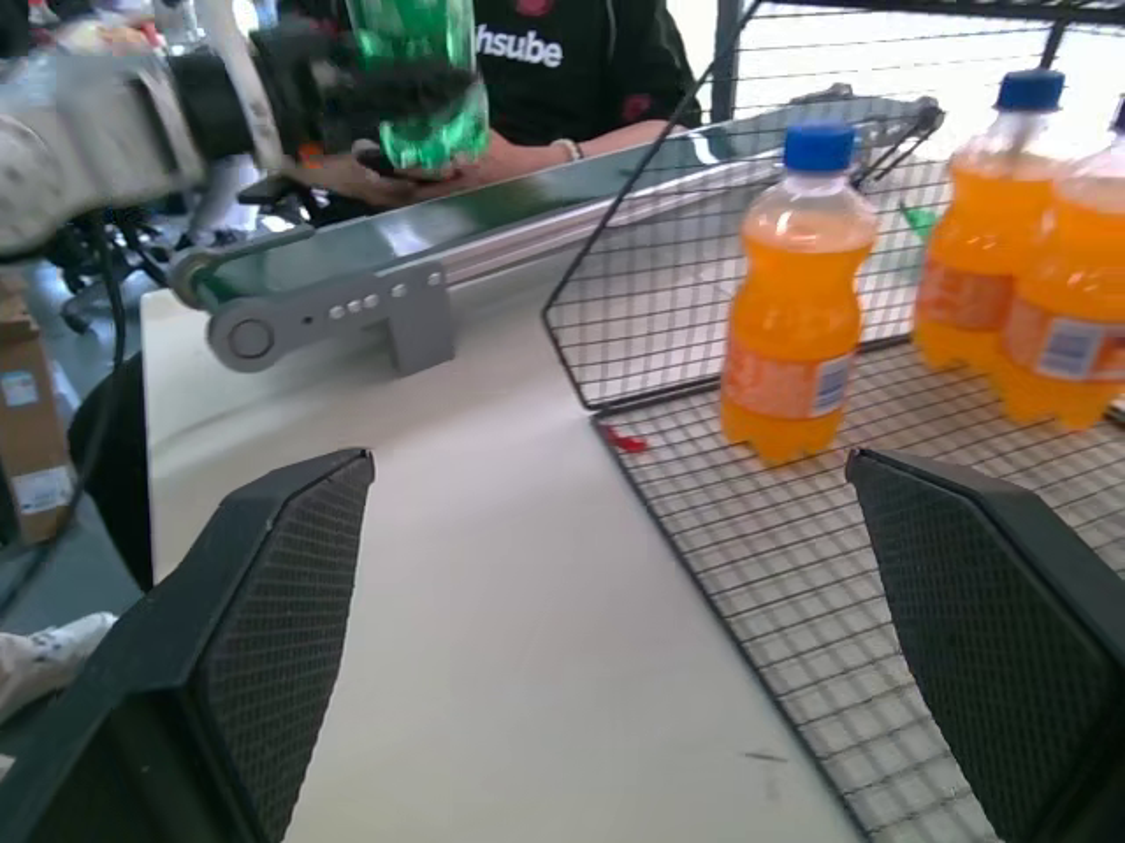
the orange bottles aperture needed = 51 mm.
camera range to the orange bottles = 298 mm.
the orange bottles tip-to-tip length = 157 mm.
